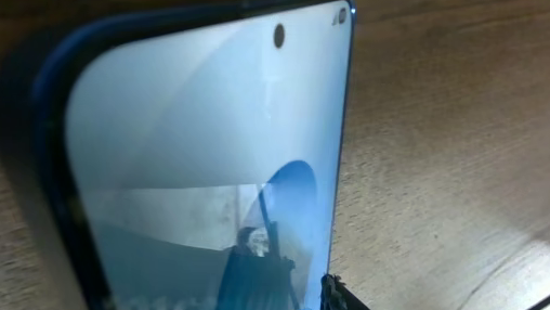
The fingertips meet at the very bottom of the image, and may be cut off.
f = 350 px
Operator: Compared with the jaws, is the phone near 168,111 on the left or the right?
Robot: left
